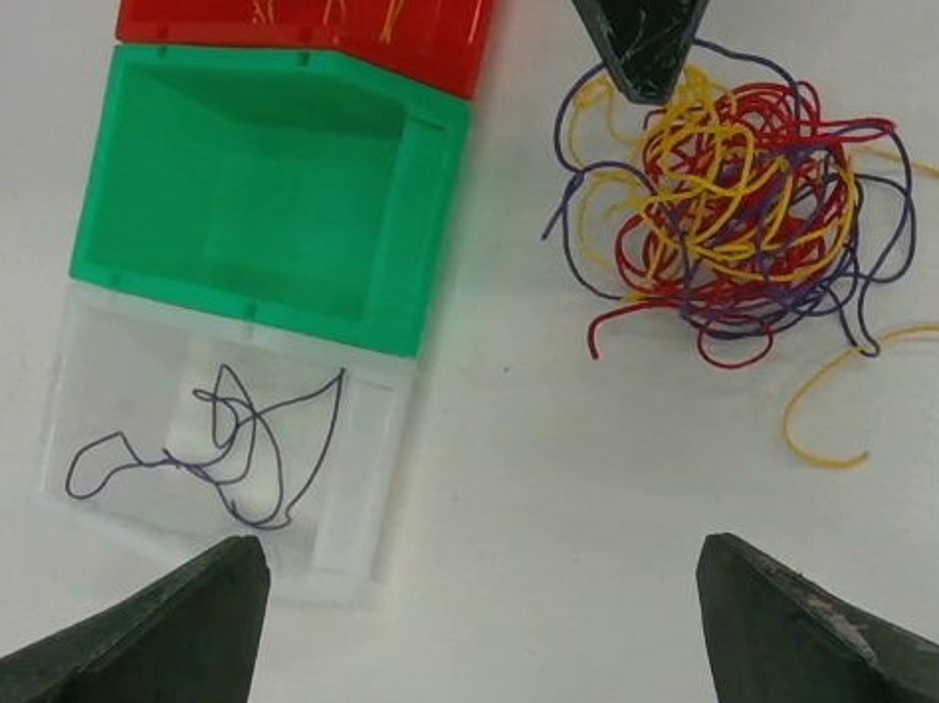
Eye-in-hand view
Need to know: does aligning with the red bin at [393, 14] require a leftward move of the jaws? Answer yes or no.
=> Yes
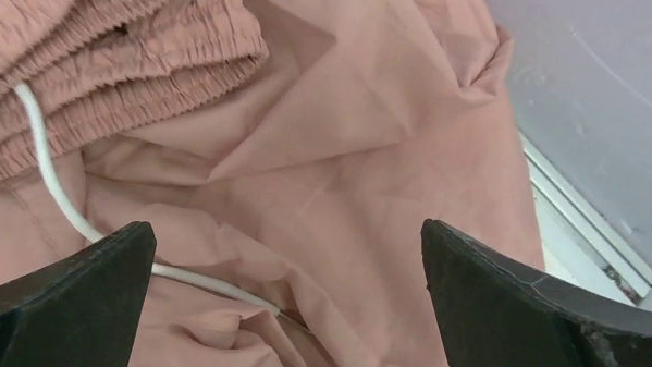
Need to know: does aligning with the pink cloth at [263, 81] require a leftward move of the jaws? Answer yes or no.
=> Yes
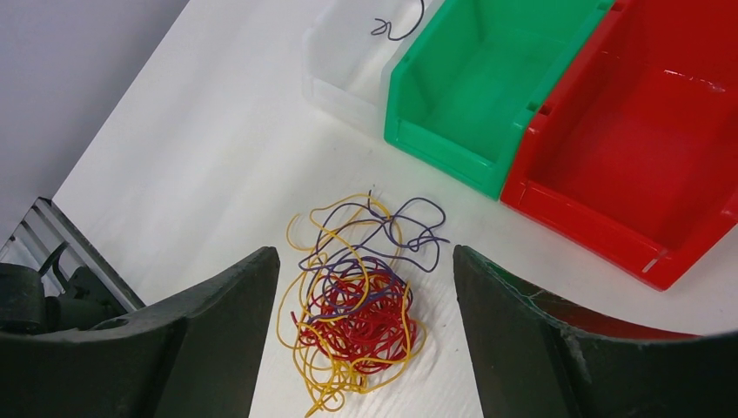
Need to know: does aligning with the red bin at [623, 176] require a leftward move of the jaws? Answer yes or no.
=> No
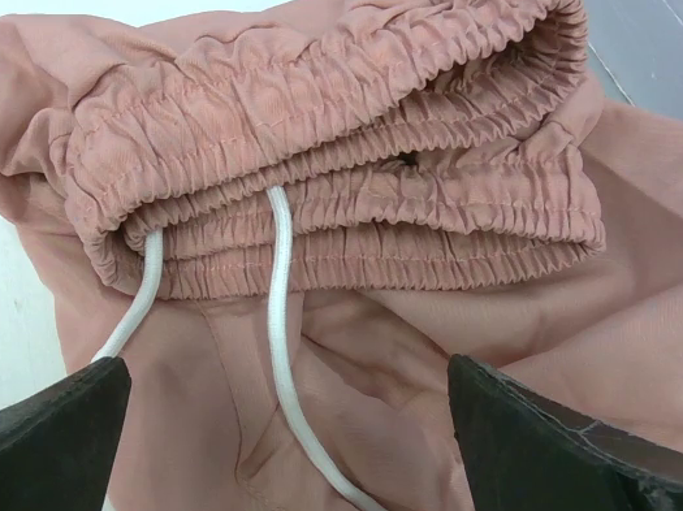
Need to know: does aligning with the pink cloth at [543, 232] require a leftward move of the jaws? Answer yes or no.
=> No
